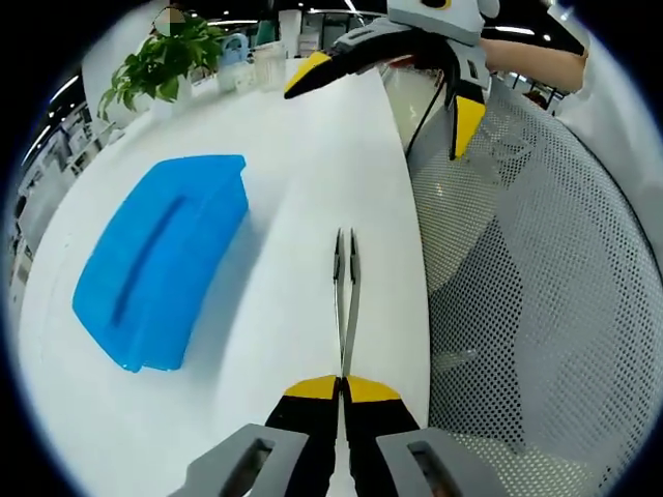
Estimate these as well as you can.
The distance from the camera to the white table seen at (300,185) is 20.3 cm.
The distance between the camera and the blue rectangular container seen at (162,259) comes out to 14.7 cm.
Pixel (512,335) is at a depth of 11.6 cm.
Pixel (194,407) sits 10.0 cm from the camera.
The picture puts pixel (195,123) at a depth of 30.2 cm.
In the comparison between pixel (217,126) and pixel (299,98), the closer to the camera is pixel (217,126).
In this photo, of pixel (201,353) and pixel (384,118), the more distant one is pixel (384,118).
